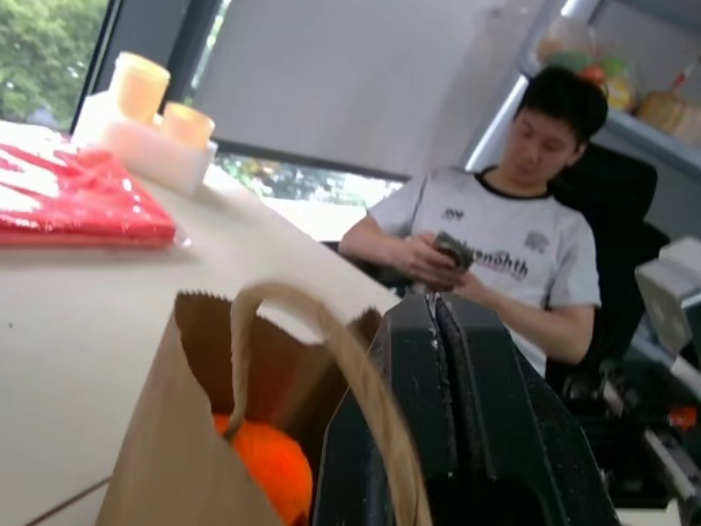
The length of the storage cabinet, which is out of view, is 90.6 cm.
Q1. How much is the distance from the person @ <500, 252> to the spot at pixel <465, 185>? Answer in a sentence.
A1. The segment joining the person @ <500, 252> and the spot at pixel <465, 185> has a length of 179mm.

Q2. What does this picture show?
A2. A tilted view shows black gripper jaws beside an open brown paper bag with a round orange object inside, on a white table, while a man in a white T-shirt sits behind looking at something in his hands.

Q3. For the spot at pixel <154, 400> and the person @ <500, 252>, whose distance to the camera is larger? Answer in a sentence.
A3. Of the spot at pixel <154, 400> and the person @ <500, 252>, the one sitting further away is the person @ <500, 252>.

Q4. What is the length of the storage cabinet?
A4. The storage cabinet is 90.6 cm long.

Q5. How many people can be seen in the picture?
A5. There is one person in the picture.

